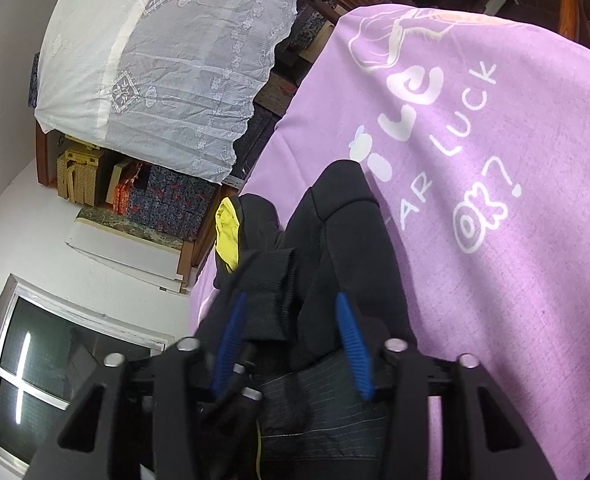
What's the depth to the spot at pixel (74, 212)? 47.5 inches
What's the depth to the purple sheet at pixel (501, 252)? 3.7 inches
What's the depth to the spot at pixel (490, 194)? 4.0 inches
What's the depth to the spot at pixel (121, 239)? 52.7 inches
What's the depth to the spot at pixel (259, 101)? 38.4 inches
What's the depth to the spot at pixel (480, 249)? 4.1 inches
dist the purple sheet at pixel (501, 252) to the spot at pixel (404, 98)? 6.1 inches
What's the camera's distance to the spot at pixel (189, 112)? 33.8 inches
